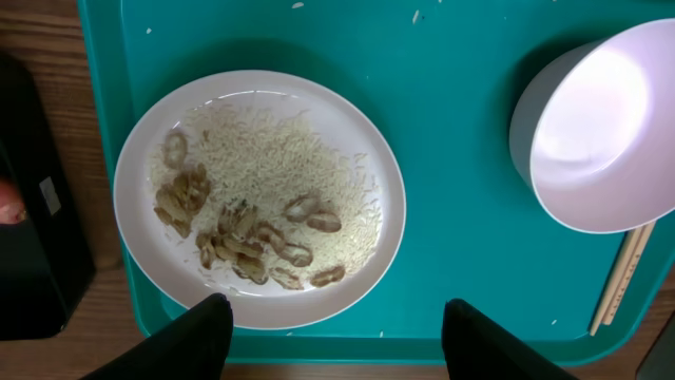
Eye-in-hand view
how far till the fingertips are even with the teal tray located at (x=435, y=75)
154 millimetres
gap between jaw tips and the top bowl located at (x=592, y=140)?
233 millimetres
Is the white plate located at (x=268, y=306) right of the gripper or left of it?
left
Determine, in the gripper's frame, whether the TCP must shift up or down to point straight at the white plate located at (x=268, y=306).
down
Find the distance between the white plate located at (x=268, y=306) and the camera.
264 millimetres
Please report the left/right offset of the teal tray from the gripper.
61 millimetres to the right
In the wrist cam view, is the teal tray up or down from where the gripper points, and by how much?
43 millimetres up
